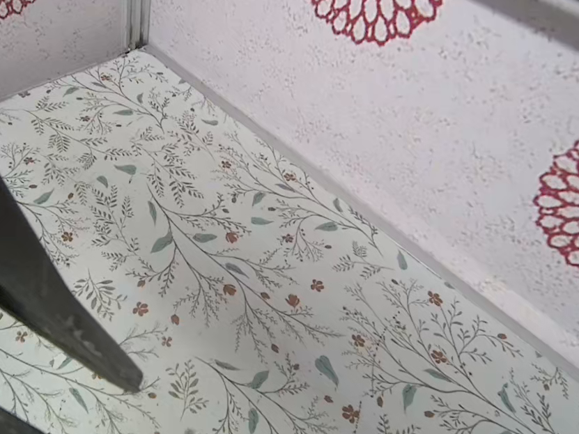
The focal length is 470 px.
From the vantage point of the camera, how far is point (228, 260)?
1.852ft

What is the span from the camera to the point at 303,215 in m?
0.648

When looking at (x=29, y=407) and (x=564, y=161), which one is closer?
(x=29, y=407)

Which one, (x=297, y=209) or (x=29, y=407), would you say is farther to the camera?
(x=297, y=209)

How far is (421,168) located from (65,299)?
0.584 meters

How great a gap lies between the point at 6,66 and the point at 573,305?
0.836 m

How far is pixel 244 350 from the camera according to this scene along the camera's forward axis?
0.496m

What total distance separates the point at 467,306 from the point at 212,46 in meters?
0.519

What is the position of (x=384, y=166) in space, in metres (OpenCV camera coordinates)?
(0.122, -0.064, 0.684)

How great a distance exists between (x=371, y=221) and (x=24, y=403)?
47.8 centimetres

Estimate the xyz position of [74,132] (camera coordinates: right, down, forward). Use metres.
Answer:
(-0.313, -0.116, 0.631)

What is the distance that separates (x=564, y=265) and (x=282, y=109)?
0.402 meters

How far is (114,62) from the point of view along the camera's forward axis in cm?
75.6

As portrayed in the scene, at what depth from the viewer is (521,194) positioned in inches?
23.62

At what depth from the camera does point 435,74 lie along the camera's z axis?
1.946ft

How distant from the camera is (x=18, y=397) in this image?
0.392m

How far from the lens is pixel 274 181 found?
2.216ft

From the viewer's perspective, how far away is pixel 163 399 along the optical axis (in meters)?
0.436

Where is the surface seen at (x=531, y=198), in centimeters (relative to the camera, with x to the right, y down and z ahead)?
(26.1, -2.0, 59.6)

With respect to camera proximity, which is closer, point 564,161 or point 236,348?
point 236,348

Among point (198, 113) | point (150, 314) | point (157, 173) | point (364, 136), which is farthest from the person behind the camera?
point (198, 113)

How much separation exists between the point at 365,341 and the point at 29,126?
52.1 cm

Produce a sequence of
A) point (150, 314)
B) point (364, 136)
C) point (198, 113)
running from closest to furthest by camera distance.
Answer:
point (150, 314) → point (364, 136) → point (198, 113)
